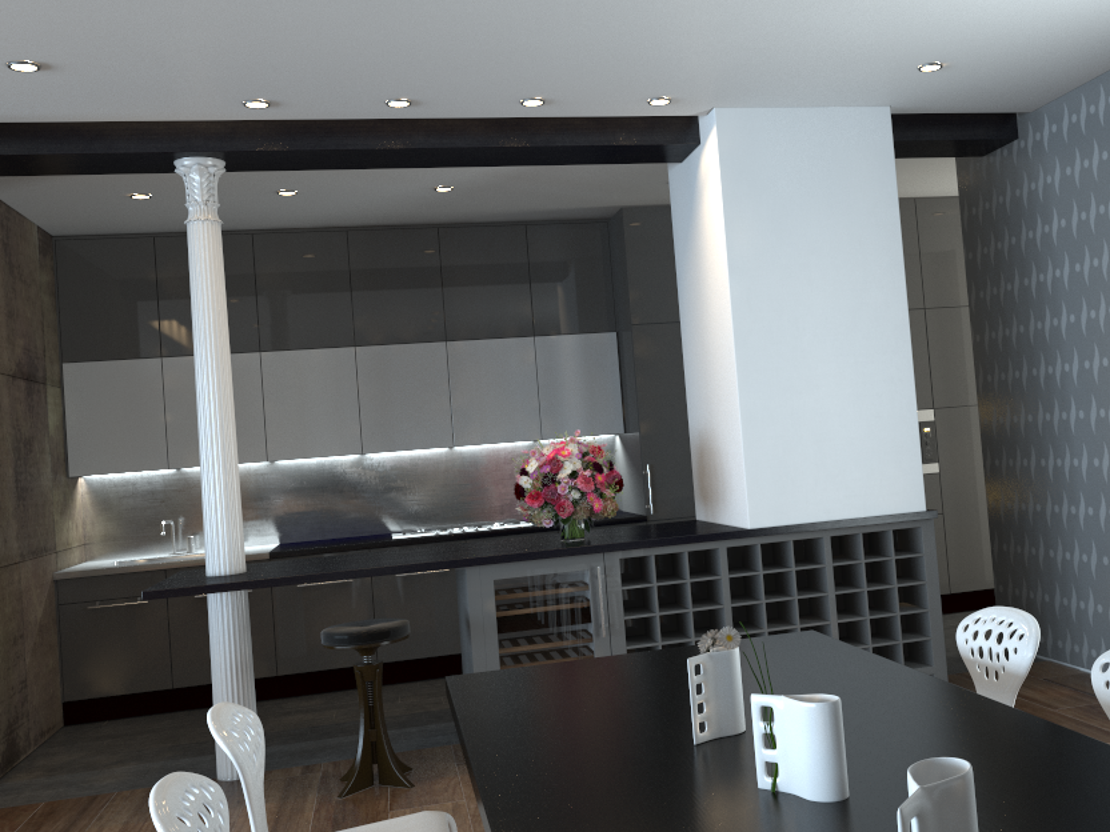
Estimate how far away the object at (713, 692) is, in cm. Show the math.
Edges: (712, 630), (719, 737)
True size: about 24.1 cm
Size in the image = sqrt((719 - 712)^2 + (737 - 630)^2) = 107 px
Focal length: about 1180 px
Depth = focal length * true size / size in the image = 1180 * 24.1 / 107 = 265.8 cm
